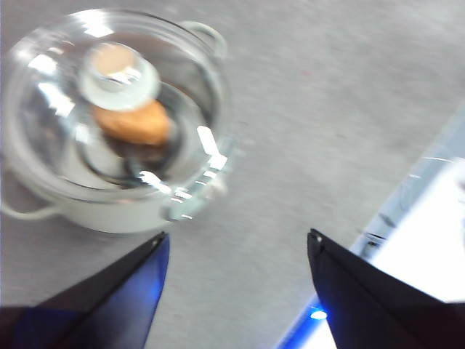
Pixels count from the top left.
Q: Which way is the pot seen at <139, 211> from the gripper, left or right?
A: left
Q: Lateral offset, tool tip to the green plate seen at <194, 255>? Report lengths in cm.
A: I'd need a view that shows the green plate, and this one doesn't.
